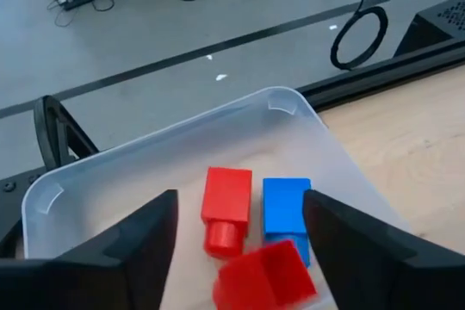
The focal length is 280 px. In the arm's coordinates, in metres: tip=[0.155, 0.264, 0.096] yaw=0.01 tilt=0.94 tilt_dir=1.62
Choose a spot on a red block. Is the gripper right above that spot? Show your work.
Red block: at (226, 196)
Spot straight below the gripper: (238, 256)
Gap right in the image ≈ -0.006 m
Gap up in the image ≈ 0.036 m
Image right, in the arm's axes = (cos(yaw), sin(yaw)) = (cos(0.01), sin(0.01)) = (1.000, 0.010)
Image up, in the arm's axes = (-sin(yaw), cos(yaw)) = (-0.010, 1.000)
Move = gap right * image right + gap up * image up = -0.006 * (1.000, 0.010) + 0.036 * (-0.010, 1.000) = (-0.006, 0.036) m
New position = tip + move = (0.155, 0.264) + (-0.006, 0.036) = (0.149, 0.300) m
Length of the move = sqrt((-0.006)^2 + 0.036^2) = 0.036 m
Lined up (within 0.02 m)? 0.036 >= 0.02, so no
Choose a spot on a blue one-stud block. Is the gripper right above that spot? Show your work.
Blue one-stud block: at (282, 189)
Spot straight below the gripper: (238, 256)
Gap right in the image ≈ 0.031 m
Gap up in the image ≈ 0.039 m
Image right, in the arm's axes = (cos(yaw), sin(yaw)) = (cos(0.01), sin(0.01)) = (1.000, 0.010)
Image up, in the arm's axes = (-sin(yaw), cos(yaw)) = (-0.010, 1.000)
Move = gap right * image right + gap up * image up = 0.031 * (1.000, 0.010) + 0.039 * (-0.010, 1.000) = (0.031, 0.039) m
New position = tip + move = (0.155, 0.264) + (0.031, 0.039) = (0.186, 0.303) m
Length of the move = sqrt(0.031^2 + 0.039^2) = 0.050 m
Lined up (within 0.02 m)? 0.050 >= 0.02, so no
